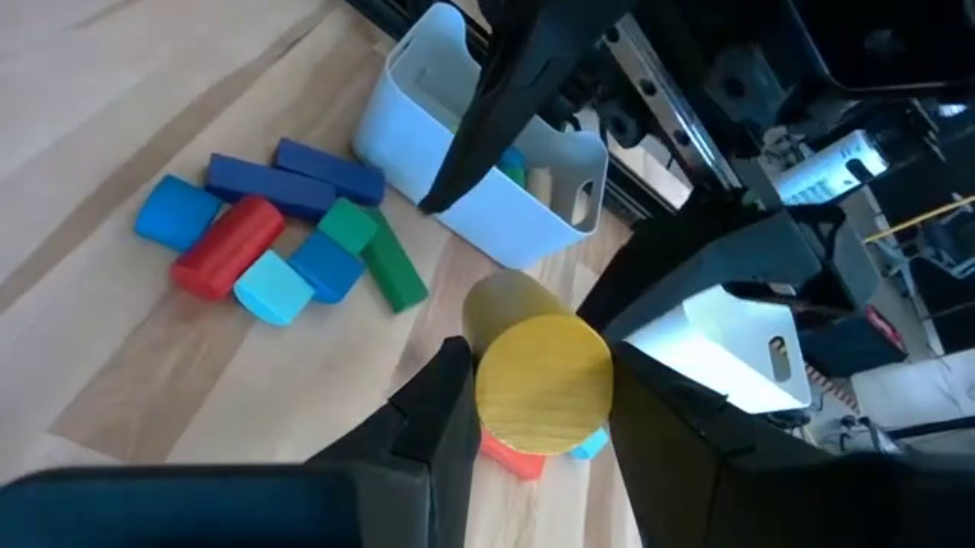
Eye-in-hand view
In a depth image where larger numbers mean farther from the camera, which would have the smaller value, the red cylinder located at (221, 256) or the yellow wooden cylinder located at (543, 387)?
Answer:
The yellow wooden cylinder.
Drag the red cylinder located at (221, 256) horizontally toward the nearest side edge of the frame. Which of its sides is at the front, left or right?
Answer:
Left.
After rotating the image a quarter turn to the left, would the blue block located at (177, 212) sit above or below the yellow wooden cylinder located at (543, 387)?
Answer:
Below.
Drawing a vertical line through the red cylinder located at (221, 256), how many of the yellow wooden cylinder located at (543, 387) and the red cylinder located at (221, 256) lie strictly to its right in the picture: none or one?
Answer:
One.
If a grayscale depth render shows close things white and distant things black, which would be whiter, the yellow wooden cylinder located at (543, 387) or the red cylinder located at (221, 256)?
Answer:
The yellow wooden cylinder.
